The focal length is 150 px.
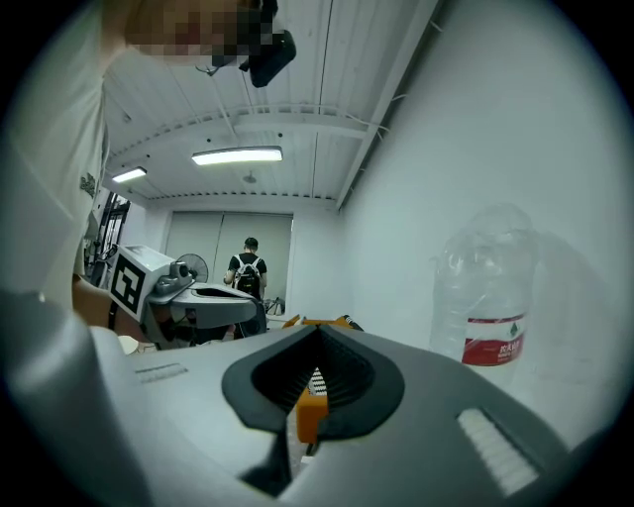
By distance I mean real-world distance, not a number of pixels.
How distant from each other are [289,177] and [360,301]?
2.25 metres

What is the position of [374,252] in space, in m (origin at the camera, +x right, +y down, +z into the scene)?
(0.567, 0.008, 1.489)

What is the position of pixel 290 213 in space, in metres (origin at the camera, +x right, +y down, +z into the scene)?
(-0.623, -0.814, 3.132)

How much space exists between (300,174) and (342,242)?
1.49 meters

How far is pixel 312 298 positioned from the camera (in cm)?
274.8

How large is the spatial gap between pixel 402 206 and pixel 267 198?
2.79m

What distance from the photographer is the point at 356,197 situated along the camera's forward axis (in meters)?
2.27

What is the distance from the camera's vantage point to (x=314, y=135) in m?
1.52

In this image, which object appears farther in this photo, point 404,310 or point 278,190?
point 278,190

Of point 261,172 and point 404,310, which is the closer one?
point 404,310

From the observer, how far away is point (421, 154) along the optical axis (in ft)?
2.49

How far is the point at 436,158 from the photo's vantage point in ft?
2.08

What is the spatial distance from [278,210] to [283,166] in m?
1.10

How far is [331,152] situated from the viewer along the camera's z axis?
179.4 centimetres

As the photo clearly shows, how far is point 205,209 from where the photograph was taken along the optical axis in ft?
9.87

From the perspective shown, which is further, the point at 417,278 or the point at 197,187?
the point at 197,187

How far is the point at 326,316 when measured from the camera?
267.9cm

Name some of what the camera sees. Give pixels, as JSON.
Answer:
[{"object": "person", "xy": [248, 269]}, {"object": "bottle", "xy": [493, 298]}]
